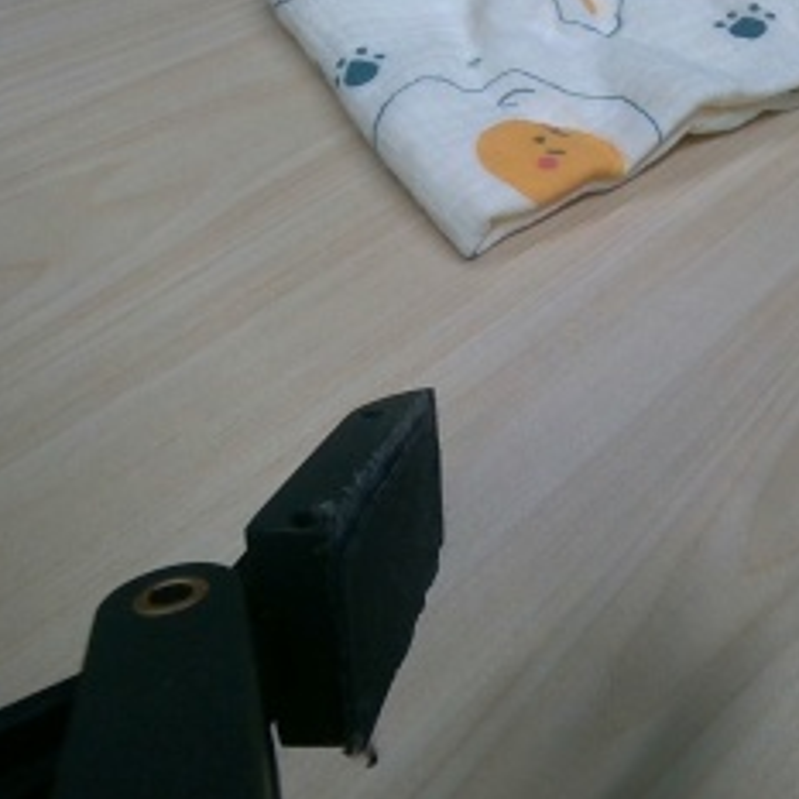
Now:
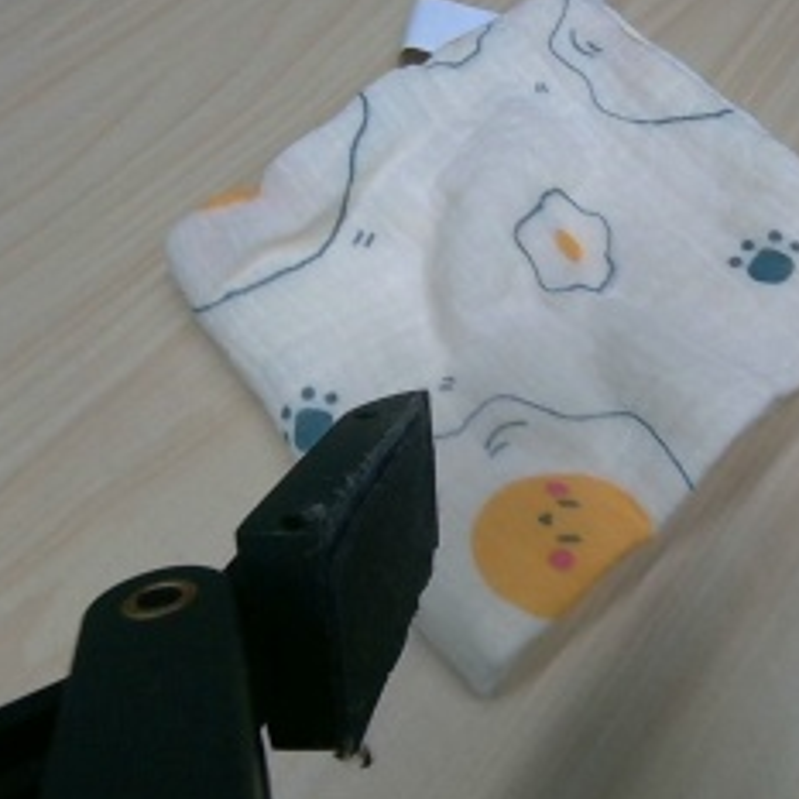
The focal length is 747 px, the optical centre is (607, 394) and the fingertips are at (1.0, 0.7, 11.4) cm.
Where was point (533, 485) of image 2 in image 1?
[532, 124]
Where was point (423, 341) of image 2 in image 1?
[460, 41]
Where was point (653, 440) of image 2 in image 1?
[635, 110]
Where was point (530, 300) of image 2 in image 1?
[552, 28]
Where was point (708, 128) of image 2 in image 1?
out of view
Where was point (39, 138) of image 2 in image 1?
out of view
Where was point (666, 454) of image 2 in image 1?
[645, 116]
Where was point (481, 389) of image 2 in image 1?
[502, 65]
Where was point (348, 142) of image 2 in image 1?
out of view
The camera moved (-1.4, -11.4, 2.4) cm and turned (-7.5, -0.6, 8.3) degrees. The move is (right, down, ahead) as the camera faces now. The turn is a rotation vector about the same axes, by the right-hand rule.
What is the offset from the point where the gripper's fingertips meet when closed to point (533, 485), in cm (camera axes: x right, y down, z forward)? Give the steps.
In image 1: (532, 124)
Lens distortion: small
Without the rotation = (532, 124) rotated by (7.5, 0.6, -8.3) degrees = (488, 22)
Shift in y = 22 - 485 = -463 px
Pixels from centre = 22 - 394 = -372 px
Depth = (focal length * move down - pixels from centre * move ahead) / shift = (747 * (-11.4) - (-372) * 2.4) / (-463) = (-8515.8 - (-892.8)) / (-463) = -7623 / (-463) = 16.5 cm
Right of the camera = (x - centre x) * depth / focal length = (533 - 607) * 16.5 / 747 = -1.6 cm
Down from the camera = (y - centre y) * depth / focal length = (485 - 394) * 16.5 / 747 = 2.0 cm
From the fingertips = (right, down, depth) - fingertips = (-1.6, 2.0, 16.5) - (1.0, 0.7, 11.4) = (-2.6, 1.3, 5.1) cm
Between the fingers? no
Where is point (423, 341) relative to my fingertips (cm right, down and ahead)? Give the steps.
In image 1: (460, 41)
Lens distortion: small
Without the rotation = (460, 41) rotated by (7.5, 0.6, -8.3) degrees = (397, -59)
Shift in y = -59 - 341 = -400 px
Pixels from centre = -59 - 394 = -453 px
Depth = (focal length * move down - pixels from centre * move ahead) / shift = (747 * (-11.4) - (-453) * 2.4) / (-400) = (-8515.8 - (-1087.2)) / (-400) = -7428.6 / (-400) = 18.6 cm
Right of the camera = (x - centre x) * depth / focal length = (423 - 607) * 18.6 / 747 = -4.6 cm
Down from the camera = (y - centre y) * depth / focal length = (341 - 394) * 18.6 / 747 = -1.3 cm
From the fingertips = (right, down, depth) - fingertips = (-4.6, -1.3, 18.6) - (1.0, 0.7, 11.4) = (-5.6, -2.0, 7.2) cm
Between the fingers? no
